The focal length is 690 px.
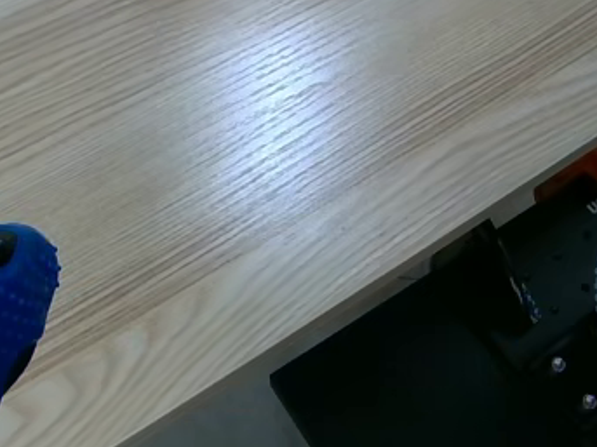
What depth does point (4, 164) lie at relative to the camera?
28.4cm

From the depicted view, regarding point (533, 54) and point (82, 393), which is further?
point (533, 54)

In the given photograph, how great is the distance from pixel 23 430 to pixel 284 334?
0.099 m

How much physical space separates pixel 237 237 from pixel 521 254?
0.302 meters

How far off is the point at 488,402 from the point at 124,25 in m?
0.336

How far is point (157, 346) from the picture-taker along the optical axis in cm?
25.2

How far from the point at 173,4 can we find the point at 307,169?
109 millimetres

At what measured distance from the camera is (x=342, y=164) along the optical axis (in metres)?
0.286

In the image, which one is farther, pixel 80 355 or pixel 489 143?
pixel 489 143

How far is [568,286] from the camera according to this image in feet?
1.631

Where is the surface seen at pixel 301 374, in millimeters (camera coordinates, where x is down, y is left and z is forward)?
(108, -2, 488)

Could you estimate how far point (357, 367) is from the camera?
486 millimetres

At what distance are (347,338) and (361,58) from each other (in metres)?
0.243

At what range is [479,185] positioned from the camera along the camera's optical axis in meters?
0.283

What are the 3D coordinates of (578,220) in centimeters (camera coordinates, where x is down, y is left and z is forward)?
(-0.3, -21.0, 52.0)

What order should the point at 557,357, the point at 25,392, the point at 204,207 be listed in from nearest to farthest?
the point at 25,392, the point at 204,207, the point at 557,357

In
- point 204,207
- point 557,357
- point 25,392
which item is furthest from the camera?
point 557,357

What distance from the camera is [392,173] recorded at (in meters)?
0.284

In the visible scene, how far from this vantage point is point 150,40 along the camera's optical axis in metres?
0.312

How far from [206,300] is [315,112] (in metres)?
0.095

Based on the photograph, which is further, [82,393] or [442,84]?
[442,84]

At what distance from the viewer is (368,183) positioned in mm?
282

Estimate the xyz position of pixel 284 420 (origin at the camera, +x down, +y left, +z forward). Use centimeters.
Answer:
(27.0, 2.0, 93.8)
